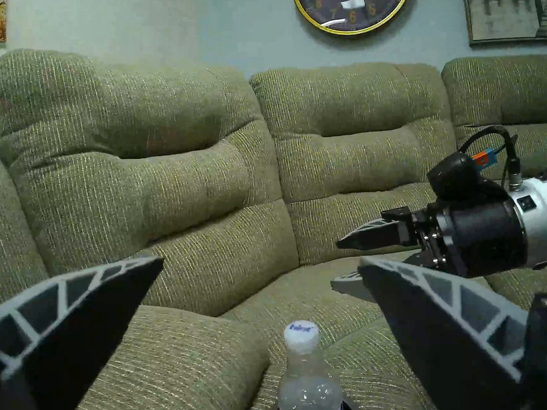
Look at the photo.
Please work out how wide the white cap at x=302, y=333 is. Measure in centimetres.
3.4cm
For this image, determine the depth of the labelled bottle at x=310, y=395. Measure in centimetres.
27.7cm
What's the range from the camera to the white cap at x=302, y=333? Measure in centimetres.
28.2cm
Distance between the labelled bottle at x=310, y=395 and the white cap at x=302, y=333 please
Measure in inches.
2.6in
